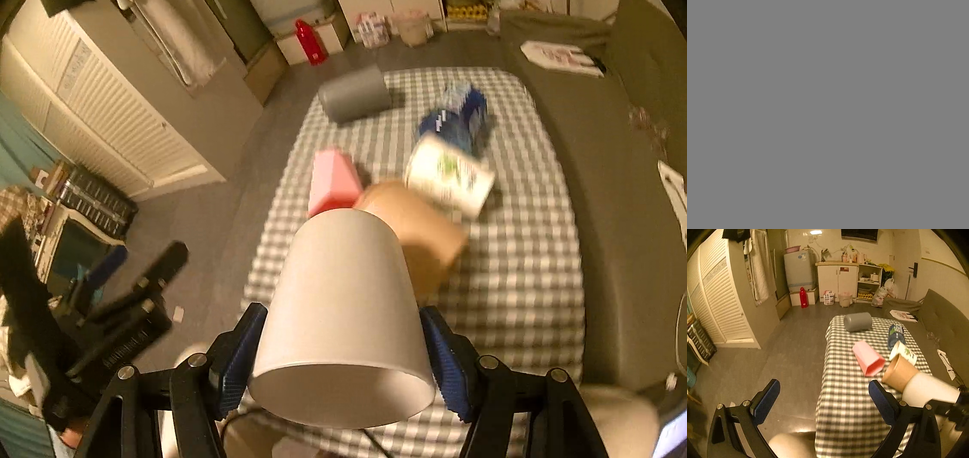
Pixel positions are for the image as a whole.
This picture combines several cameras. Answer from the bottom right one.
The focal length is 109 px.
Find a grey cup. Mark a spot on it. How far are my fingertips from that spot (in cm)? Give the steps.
Where the fingertips would meet: pixel (823, 377), depth ≈ 13.1 cm
Grey cup: pixel (857, 321), depth ≈ 38.3 cm
Forward = object depth - fingertip depth = 38.3 - 13.1 = 25.2 cm
Right of the fingertips ≈ 12.5 cm
Down from the fingertips ≈ -13.9 cm
Total distance = √(forward² + right² + down²) = √(25.2² + 12.5² + (-13.9)²) = 31.4 cm
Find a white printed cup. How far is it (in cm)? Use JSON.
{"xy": [903, 352], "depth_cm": 25.1}
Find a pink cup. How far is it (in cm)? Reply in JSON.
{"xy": [868, 361], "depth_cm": 24.5}
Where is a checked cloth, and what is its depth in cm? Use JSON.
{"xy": [846, 396], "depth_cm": 24.0}
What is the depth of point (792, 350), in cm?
106.7
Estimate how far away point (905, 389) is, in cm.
17.8
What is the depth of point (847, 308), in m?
1.728
